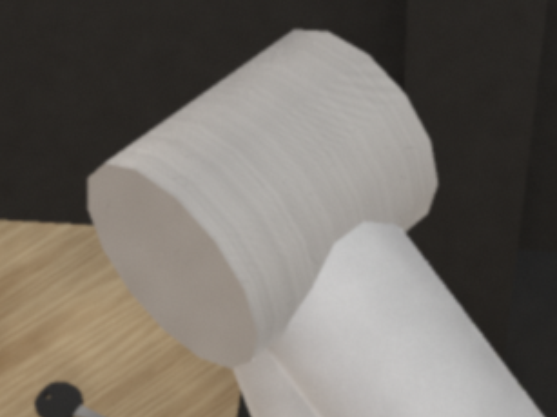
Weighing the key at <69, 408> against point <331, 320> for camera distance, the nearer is point <331, 320>.
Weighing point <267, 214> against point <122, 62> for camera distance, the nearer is point <267, 214>.
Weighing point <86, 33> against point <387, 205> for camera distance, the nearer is point <387, 205>.
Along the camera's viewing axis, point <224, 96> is 38.0cm out.
